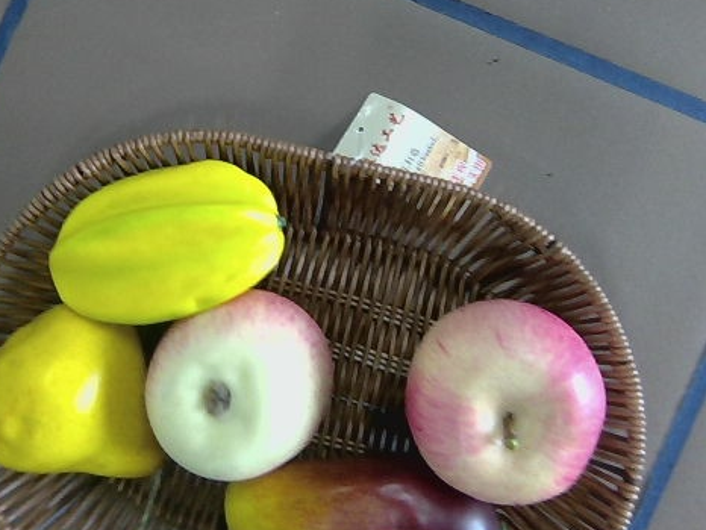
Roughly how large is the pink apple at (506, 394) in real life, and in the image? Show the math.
Real size ≈ 7.9 cm
Edge pixels: (506, 300), (506, 503)
Size in pixels = 503 - 300 = 203 px
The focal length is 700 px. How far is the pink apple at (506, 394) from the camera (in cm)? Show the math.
Distance = focal length * real size / size in pixels = 700 * 7.9 / 203 = 27.2 cm
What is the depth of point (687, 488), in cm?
34.5
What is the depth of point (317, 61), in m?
0.36
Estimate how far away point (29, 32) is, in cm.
37.3
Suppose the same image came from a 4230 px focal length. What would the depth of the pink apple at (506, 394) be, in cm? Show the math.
Distance = focal length * real size / size in pixels = 4230 * 7.9 / 203 = 164.6 cm
